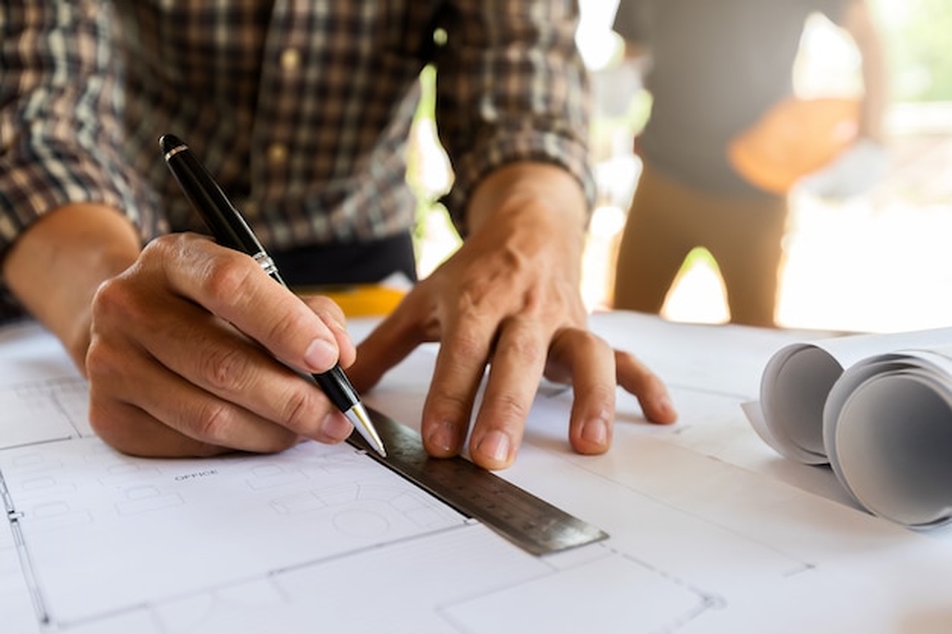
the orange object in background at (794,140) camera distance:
2.3 m
